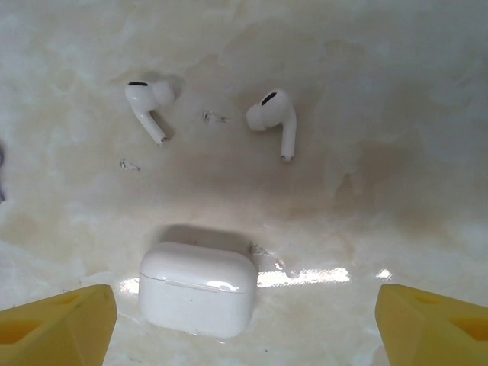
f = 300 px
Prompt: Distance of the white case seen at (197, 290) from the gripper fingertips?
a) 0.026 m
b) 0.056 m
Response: b)

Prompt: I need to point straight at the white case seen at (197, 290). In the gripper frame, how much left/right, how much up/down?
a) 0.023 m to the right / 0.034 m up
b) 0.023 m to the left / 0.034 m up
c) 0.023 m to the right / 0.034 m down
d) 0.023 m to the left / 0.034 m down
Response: d)

